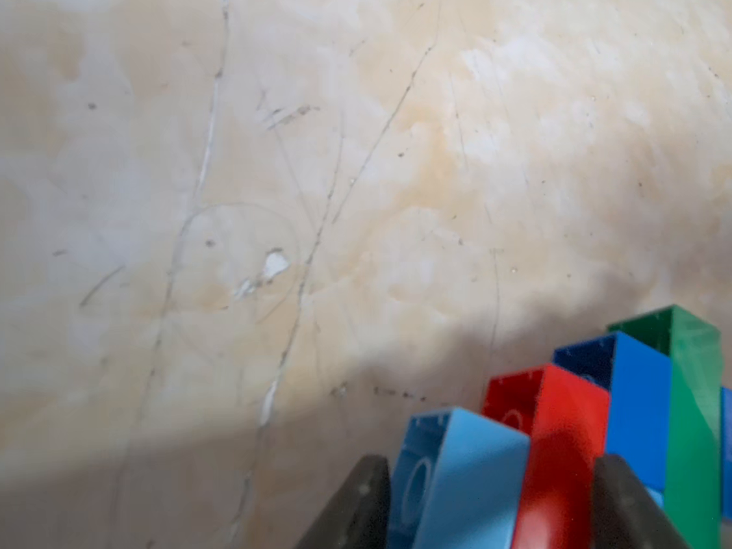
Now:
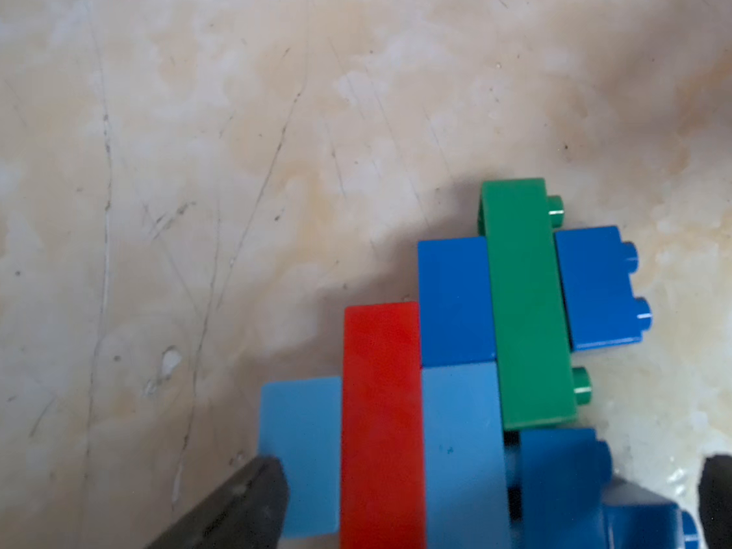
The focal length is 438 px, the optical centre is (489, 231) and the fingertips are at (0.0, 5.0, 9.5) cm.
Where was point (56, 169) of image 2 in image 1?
[159, 10]
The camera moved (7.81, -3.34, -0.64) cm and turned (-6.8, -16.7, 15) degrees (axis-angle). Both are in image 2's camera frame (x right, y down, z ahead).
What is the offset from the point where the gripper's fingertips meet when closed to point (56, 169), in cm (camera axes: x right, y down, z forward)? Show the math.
In image 1: (159, 10)
Lens distortion: small
Corrected for the turn = (159, 10) rotated by (6.8, 16.7, -15) degrees = (271, 55)
Parallax in x = 271 - 56 = 215 px
Pixels from centre = 271 - 489 = -218 px
Depth = (focal length * move right - pixels from centre * move ahead) / parallax = (438 * 7.81 - (-218) * (-0.64)) / 215 = (3420.78 - 139.52) / 215 = 3281.26 / 215 = 15.3 cm
Right of the camera = (x - centre x) * depth / focal length = (56 - 489) * 15.3 / 438 = -15.1 cm
Down from the camera = (y - centre y) * depth / focal length = (169 - 231) * 15.3 / 438 = -2.2 cm
Offset = (right, down, depth) - fingertips = (-15.1, -2.2, 15.3) - (0.0, 5.0, 9.5) = (-15.1, -7.2, 5.8) cm
Between the fingers? no
